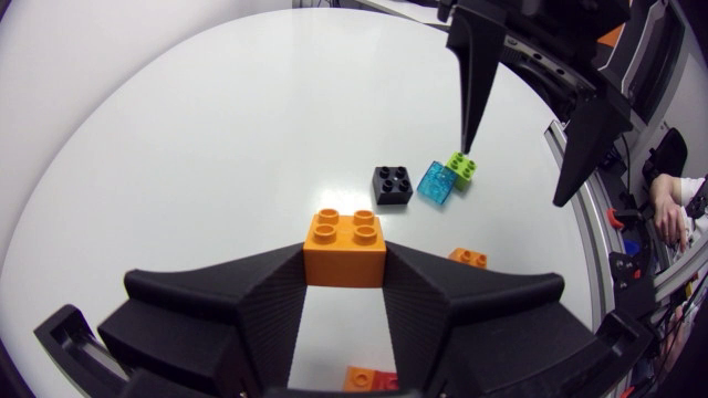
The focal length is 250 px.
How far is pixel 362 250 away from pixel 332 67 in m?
0.38

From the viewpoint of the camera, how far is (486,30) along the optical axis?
0.10 metres

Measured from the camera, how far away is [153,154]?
247 millimetres

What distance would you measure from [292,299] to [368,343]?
0.378 ft

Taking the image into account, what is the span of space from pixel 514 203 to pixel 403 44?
1.464 ft

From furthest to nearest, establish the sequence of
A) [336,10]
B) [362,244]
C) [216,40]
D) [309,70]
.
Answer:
[336,10] → [216,40] → [309,70] → [362,244]

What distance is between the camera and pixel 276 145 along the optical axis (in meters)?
0.27

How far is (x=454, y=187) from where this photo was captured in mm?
255

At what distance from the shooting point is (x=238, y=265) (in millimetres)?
63

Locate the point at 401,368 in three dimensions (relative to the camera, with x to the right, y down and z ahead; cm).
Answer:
(1.8, 5.9, 6.1)

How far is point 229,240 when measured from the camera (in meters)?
0.20

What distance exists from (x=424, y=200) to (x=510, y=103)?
360mm

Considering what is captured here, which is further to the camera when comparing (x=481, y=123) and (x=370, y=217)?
(x=481, y=123)

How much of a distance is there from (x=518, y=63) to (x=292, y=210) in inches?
39.89

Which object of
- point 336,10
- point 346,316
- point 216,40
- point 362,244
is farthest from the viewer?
point 336,10

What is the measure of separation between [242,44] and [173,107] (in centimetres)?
24.2

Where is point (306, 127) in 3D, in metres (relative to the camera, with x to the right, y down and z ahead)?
(-0.042, -0.062, 0.292)

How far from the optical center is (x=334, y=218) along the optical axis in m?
0.11

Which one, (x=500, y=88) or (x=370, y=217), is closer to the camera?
(x=370, y=217)

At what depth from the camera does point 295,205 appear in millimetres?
225

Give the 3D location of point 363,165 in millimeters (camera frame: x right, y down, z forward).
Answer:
(22, -15, 262)

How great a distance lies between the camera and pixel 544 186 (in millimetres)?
274

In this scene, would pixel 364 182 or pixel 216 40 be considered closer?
pixel 364 182
